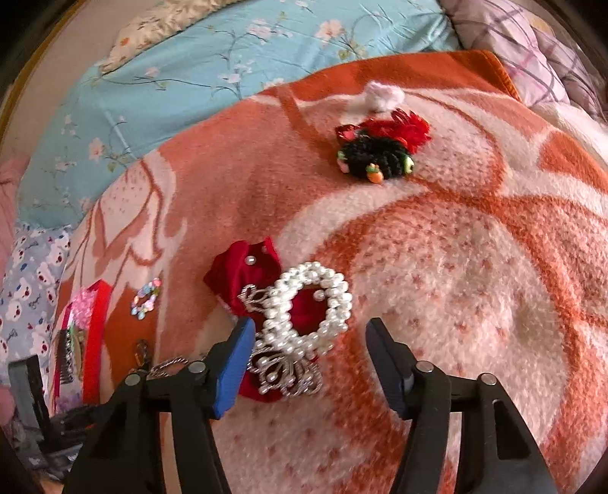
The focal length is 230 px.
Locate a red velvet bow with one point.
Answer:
(244, 270)

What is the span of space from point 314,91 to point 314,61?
99 millimetres

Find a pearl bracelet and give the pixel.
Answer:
(311, 299)

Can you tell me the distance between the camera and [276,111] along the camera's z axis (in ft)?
1.139

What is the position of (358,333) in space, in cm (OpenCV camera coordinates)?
(3.1, 4.5, 13.6)

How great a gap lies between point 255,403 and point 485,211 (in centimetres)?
21.2

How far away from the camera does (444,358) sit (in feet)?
0.334

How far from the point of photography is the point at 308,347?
0.124 meters

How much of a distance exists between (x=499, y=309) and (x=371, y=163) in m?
0.151

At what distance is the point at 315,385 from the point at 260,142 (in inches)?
12.53

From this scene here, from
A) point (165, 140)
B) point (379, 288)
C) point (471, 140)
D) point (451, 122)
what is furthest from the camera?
point (165, 140)

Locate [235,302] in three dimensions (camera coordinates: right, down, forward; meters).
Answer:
(-0.052, 0.030, 0.159)

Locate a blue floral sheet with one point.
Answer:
(228, 52)

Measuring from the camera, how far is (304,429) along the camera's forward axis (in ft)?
0.344

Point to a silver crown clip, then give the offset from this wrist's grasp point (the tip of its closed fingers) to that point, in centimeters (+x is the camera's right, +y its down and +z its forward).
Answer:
(284, 369), offset (-1.5, 2.7, -0.5)

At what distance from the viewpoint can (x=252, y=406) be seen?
126 millimetres

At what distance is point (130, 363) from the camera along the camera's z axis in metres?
0.217

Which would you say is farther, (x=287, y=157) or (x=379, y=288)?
(x=287, y=157)

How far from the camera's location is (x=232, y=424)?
4.73 inches

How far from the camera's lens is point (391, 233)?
0.160m

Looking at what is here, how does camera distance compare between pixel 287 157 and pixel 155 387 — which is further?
pixel 287 157
